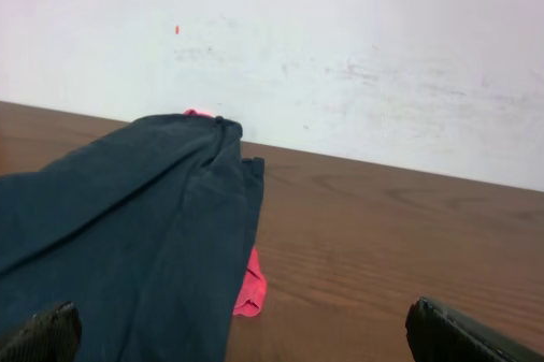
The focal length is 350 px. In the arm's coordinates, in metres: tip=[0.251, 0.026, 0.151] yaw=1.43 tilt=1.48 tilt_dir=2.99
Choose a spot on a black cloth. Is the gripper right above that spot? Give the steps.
Black cloth: at (115, 232)
Going straight down, the gripper lands: below the picture
Gap right in the picture ≈ -0.099 m
Gap up in the picture ≈ 0.188 m
Picture right, in the arm's axes = (cos(yaw), sin(yaw)) = (cos(1.43), sin(1.43)) = (0.140, 0.990)
Picture up, in the arm's axes = (-sin(yaw), cos(yaw)) = (-0.990, 0.140)
Move = gap right × picture right + gap up × picture up = -0.099 × (0.140, 0.990) + 0.188 × (-0.990, 0.140) = (-0.200, -0.072) m
New position = tip + move = (0.251, 0.026) + (-0.200, -0.072) = (0.051, -0.046) m
Distance to move = √((-0.200)² + (-0.072)²) = 0.213 m
Lined up (within 0.02 m)? 0.213 ≥ 0.02, so no
